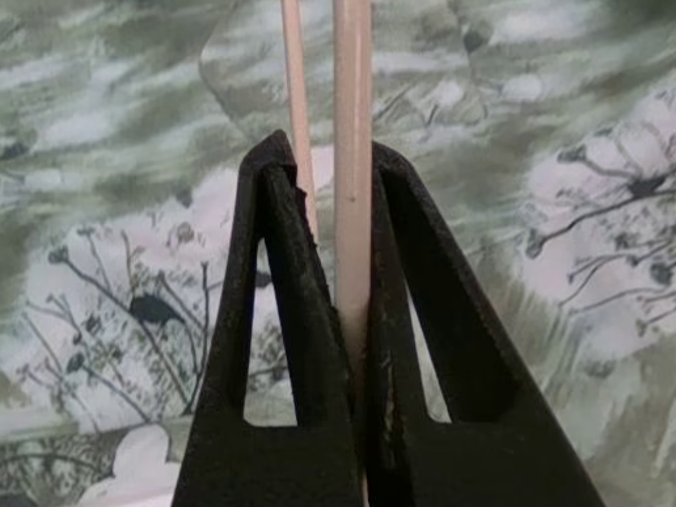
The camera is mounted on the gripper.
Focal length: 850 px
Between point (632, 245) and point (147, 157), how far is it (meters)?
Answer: 0.203 m
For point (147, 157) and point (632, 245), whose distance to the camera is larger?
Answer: point (147, 157)
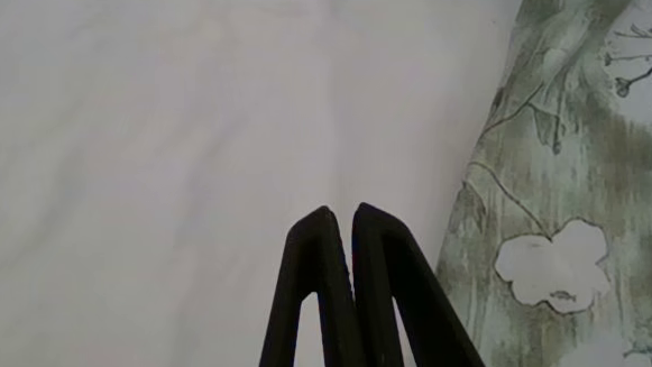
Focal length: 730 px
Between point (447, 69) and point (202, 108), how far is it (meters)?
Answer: 0.121 m
